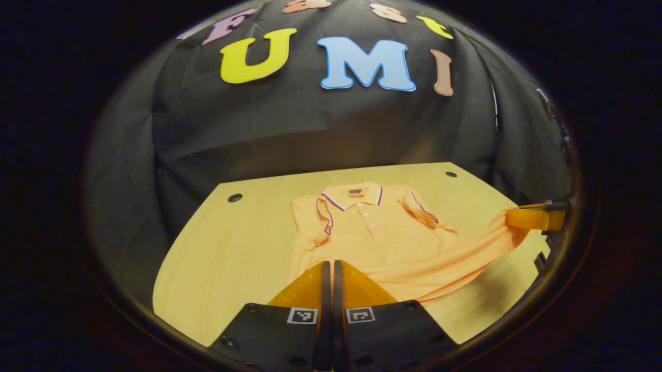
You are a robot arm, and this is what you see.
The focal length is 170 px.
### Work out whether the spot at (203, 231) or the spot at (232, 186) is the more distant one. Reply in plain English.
Probably the spot at (232, 186).

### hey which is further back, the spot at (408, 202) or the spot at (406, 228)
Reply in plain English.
The spot at (408, 202) is farther.

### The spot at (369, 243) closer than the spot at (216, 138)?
Yes.

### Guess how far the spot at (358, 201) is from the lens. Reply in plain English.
It's roughly 44.6 centimetres from the lens.

